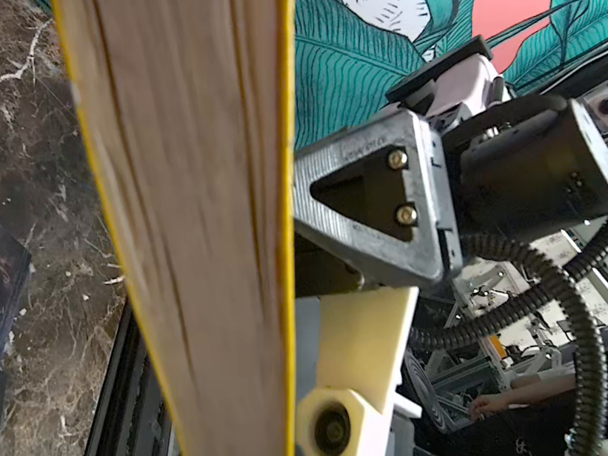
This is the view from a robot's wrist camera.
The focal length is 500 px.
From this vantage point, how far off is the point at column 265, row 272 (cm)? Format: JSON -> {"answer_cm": 6.3}
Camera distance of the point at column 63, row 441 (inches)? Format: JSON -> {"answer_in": 14.5}
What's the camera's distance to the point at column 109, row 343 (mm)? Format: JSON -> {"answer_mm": 457}
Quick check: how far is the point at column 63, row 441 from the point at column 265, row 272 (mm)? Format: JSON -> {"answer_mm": 381}
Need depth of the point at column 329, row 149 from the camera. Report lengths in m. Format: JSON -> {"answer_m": 0.196}
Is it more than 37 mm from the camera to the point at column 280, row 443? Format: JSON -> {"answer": true}
